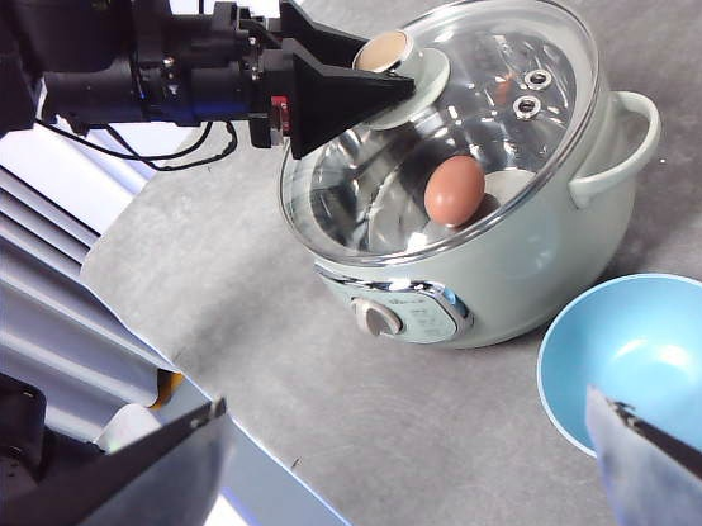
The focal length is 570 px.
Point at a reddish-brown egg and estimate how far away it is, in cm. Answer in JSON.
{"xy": [455, 190], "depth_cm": 42.1}
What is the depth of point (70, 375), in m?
1.542
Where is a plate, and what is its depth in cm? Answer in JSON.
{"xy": [651, 349], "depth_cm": 36.7}
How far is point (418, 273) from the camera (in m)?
0.344
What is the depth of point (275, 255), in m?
0.619
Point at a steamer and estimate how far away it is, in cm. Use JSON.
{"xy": [530, 279], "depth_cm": 35.9}
